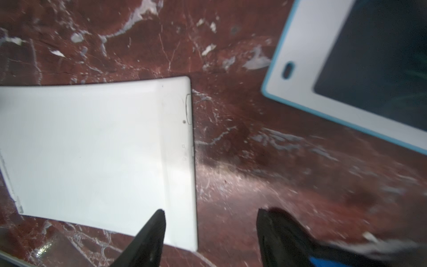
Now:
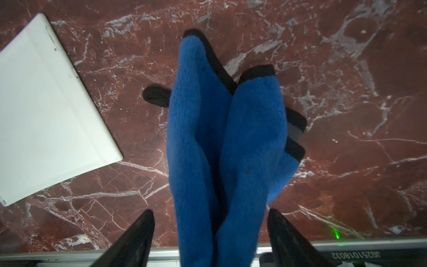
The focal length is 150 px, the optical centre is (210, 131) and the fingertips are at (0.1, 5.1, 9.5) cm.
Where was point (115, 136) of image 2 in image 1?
[201, 226]
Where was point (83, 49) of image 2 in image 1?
[216, 135]
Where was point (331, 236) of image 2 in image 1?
out of view
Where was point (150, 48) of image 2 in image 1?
[303, 179]
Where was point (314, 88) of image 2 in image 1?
out of view
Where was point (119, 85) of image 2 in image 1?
[238, 188]
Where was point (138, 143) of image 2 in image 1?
[225, 246]
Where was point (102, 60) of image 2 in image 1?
[234, 157]
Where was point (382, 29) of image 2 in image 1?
out of view
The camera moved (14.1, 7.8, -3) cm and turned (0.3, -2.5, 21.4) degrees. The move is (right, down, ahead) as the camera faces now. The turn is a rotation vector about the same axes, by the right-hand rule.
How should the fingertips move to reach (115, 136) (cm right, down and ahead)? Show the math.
Same point in image 1: (201, 226)
Lens distortion: small
With the camera's turn undone = (201, 226) rotated by (-0.3, 2.5, -21.4) degrees = (243, 223)
Disparity in x = 243 - 115 = 128 px
Pixels from centre = 243 - 210 = 33 px
Depth = (focal length · move right - pixels from centre · move ahead) / disparity = (150 · 14.1 - 33 · (-3)) / 128 = (2115 - (-99)) / 128 = 2214 / 128 = 17.3 cm
Right of the camera = (x - centre x) · depth / focal length = (115 - 210) · 17.3 / 150 = -11.0 cm
Down from the camera = (y - centre y) · depth / focal length = (136 - 131) · 17.3 / 150 = 0.6 cm
Offset = (right, down, depth) - fingertips = (-11.0, 0.6, 17.3) - (0.1, 5.1, 9.5) = (-11.1, -4.5, 7.8) cm
Is that point where the fingertips would close? no
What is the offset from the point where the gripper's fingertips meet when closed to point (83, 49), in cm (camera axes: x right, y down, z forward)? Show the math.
Same point in image 1: (216, 135)
Lens distortion: small
With the camera's turn undone = (216, 135) rotated by (-0.3, 2.5, -21.4) degrees = (224, 132)
Disparity in x = 224 - 83 = 141 px
Pixels from centre = 224 - 210 = 14 px
Depth = (focal length · move right - pixels from centre · move ahead) / disparity = (150 · 14.1 - 14 · (-3)) / 141 = (2115 - (-42)) / 141 = 2157 / 141 = 15.3 cm
Right of the camera ≈ -12.9 cm
Down from the camera ≈ -7.8 cm
Offset = (right, down, depth) - fingertips = (-12.9, -7.8, 15.3) - (0.1, 5.1, 9.5) = (-13.0, -12.9, 5.8) cm
Is that point where the fingertips would close? no
